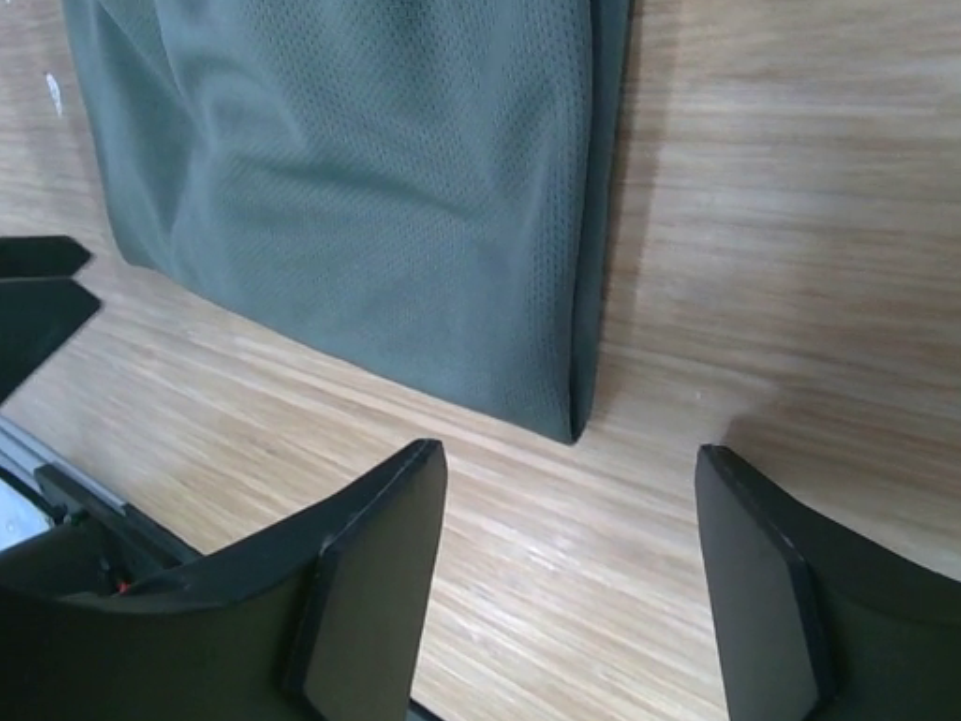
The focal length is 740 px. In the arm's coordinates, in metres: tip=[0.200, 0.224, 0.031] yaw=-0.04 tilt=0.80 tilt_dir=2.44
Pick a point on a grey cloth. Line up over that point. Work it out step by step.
Grey cloth: at (354, 120)
Spot straight below the gripper: (623, 427)
Error right in the picture ≈ -0.056 m
Error up in the picture ≈ 0.063 m
Picture right, in the arm's axes = (cos(yaw), sin(yaw)) = (cos(-0.04), sin(-0.04)) = (0.999, -0.040)
Picture up, in the arm's axes = (-sin(yaw), cos(yaw)) = (0.040, 0.999)
Move = error right * picture right + error up * picture up = -0.056 * (0.999, -0.040) + 0.063 * (0.040, 0.999) = (-0.053, 0.065) m
New position = tip + move = (0.200, 0.224) + (-0.053, 0.065) = (0.147, 0.289) m
Length of the move = sqrt((-0.053)^2 + 0.065^2) = 0.084 m
Lined up before moving (within 0.02 m)? 0.084 >= 0.02, so no
